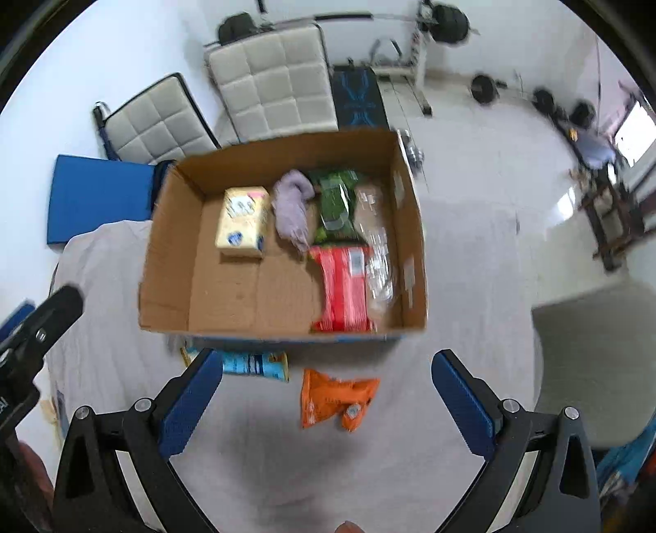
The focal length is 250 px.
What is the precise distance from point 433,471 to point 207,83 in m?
2.22

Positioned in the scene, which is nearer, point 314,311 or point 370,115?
point 314,311

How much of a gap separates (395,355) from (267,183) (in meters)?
0.32

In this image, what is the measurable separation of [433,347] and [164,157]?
107.9 centimetres

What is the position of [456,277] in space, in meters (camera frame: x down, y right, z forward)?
(0.001, 0.189, 0.334)

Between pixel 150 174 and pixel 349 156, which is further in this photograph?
pixel 150 174

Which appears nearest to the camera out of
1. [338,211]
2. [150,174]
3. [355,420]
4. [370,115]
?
[355,420]

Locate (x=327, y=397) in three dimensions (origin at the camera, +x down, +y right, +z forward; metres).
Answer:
(0.149, 0.000, 0.285)

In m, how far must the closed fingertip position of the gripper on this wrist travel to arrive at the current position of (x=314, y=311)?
0.20

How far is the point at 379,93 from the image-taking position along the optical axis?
1200 millimetres

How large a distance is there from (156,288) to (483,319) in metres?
0.46

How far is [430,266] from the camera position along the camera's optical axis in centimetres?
34.3

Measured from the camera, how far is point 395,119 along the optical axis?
1.35 metres

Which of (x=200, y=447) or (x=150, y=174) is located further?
(x=150, y=174)

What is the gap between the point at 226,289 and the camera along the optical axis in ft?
1.16

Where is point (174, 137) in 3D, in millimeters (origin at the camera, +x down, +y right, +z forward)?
(-527, -579, 711)

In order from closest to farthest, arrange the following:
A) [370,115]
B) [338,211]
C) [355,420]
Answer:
1. [355,420]
2. [338,211]
3. [370,115]

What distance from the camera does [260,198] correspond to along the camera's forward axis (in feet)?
1.09

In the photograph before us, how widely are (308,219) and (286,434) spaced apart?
12.20 inches

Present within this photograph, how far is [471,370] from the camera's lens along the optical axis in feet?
0.97

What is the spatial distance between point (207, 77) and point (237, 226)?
5.943 feet

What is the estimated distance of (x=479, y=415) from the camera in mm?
62

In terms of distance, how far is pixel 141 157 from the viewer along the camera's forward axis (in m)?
0.71

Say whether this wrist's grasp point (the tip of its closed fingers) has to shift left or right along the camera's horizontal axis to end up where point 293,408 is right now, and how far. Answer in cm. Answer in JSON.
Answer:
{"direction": "left", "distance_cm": 4.7}

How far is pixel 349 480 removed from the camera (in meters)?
0.27

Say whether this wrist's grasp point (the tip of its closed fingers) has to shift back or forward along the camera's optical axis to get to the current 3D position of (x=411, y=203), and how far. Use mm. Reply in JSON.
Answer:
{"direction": "forward", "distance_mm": 132}

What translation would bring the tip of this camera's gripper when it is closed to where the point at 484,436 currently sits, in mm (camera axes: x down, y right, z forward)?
(15, 49, -73)
